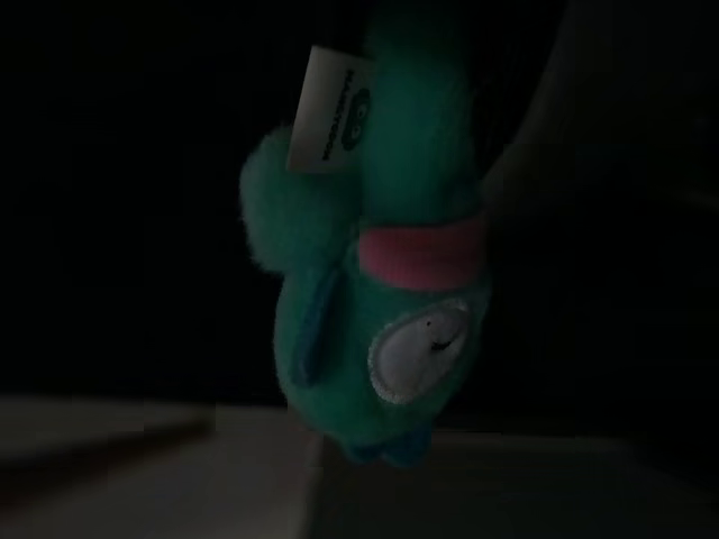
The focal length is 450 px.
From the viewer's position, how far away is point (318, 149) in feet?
0.263

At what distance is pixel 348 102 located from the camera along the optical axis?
7.6 centimetres
